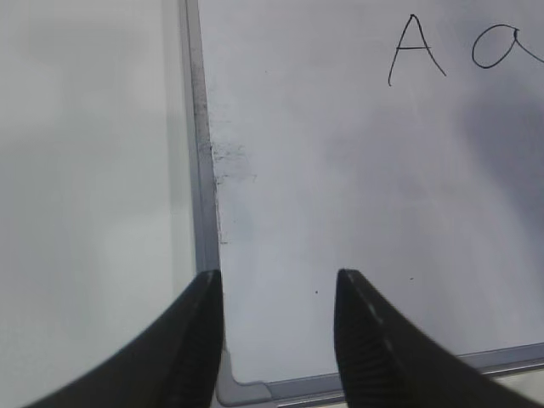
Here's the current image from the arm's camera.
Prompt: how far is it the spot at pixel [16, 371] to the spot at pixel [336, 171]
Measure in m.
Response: 0.256m

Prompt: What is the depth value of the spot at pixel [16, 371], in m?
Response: 0.254m

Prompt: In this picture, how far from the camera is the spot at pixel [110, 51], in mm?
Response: 349mm

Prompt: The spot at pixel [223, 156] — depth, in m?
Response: 0.328m

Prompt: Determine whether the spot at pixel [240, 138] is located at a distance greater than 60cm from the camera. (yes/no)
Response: no

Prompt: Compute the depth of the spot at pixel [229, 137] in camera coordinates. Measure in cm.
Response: 33.6cm

